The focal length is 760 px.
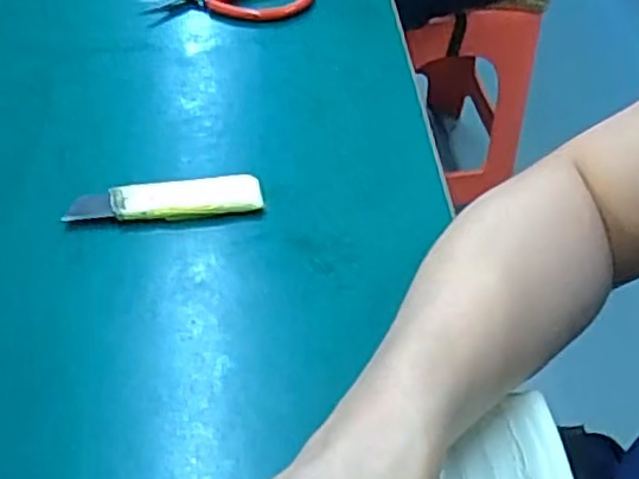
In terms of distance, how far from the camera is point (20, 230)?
40.7 cm

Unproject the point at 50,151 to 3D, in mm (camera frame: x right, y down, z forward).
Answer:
(-158, -52, 441)

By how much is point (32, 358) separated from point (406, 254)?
19.9 centimetres

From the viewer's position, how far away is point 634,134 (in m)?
0.359

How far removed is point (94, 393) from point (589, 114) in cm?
233.6

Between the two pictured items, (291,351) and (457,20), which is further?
(457,20)

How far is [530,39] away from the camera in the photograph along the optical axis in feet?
3.892

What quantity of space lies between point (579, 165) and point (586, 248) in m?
0.047

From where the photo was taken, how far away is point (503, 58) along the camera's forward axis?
120.1 centimetres

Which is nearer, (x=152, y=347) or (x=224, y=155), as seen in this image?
(x=152, y=347)

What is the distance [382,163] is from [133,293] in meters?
0.172

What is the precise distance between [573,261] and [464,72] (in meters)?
1.318

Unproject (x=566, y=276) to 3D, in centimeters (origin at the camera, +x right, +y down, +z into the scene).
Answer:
(11.0, 1.7, 34.3)

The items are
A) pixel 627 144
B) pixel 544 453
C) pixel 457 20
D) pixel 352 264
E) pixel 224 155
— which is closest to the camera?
pixel 544 453

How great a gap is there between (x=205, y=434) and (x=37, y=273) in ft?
0.431

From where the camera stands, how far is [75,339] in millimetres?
367

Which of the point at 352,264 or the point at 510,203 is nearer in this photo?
the point at 510,203

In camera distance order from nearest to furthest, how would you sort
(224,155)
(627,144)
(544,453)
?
1. (544,453)
2. (627,144)
3. (224,155)

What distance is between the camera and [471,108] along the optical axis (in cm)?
166.1

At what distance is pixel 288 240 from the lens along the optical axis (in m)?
0.413

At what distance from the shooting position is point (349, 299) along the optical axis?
391 millimetres

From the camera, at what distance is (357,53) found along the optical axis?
529 mm

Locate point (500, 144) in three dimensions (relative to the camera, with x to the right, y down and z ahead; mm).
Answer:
(313, -165, 1325)
